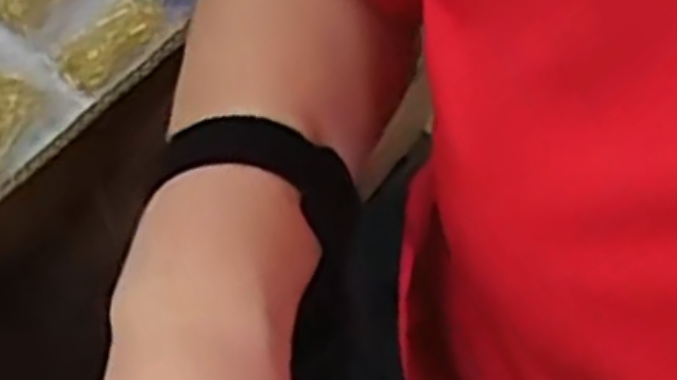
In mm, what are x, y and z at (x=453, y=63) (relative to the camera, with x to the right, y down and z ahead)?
(33, -36, 316)

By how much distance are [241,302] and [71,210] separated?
235 mm

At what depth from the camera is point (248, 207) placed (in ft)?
1.072

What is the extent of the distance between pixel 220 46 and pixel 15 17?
35.7cm

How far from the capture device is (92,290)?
1.922 ft

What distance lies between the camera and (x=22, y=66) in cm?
67.8

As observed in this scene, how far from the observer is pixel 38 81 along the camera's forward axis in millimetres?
673

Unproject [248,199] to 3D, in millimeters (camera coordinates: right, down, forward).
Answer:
(-27, 3, 329)

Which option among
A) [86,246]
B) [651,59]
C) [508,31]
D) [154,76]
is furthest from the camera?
[86,246]

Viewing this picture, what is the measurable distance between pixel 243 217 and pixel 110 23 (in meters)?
0.398

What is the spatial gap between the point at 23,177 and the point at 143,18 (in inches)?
9.67

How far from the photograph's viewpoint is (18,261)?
514mm

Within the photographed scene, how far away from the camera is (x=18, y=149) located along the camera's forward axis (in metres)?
0.664

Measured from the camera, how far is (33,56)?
68.9cm

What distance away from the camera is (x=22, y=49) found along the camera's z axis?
691mm

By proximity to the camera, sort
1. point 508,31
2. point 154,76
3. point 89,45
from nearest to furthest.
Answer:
point 508,31 < point 154,76 < point 89,45

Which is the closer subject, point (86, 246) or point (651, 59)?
point (651, 59)

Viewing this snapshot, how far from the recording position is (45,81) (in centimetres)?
67.4

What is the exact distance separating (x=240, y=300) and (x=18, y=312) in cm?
27.1

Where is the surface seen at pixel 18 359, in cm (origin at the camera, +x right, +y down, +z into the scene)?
(-16.6, 8.8, 57.3)

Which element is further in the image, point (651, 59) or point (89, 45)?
point (89, 45)

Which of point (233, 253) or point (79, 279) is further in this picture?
point (79, 279)

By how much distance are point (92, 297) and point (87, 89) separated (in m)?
0.149
